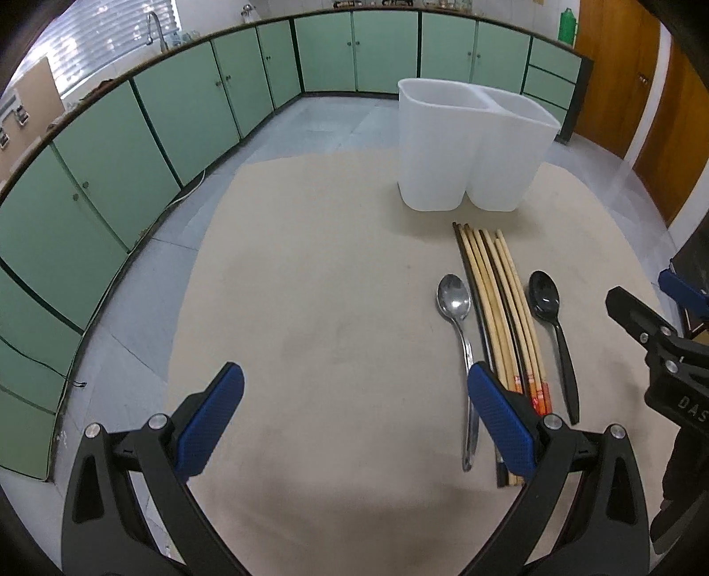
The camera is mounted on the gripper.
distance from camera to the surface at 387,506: 12.4cm
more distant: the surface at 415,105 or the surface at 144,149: the surface at 144,149
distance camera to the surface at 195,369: 17.8cm
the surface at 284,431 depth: 15.3cm
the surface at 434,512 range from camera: 11.9cm
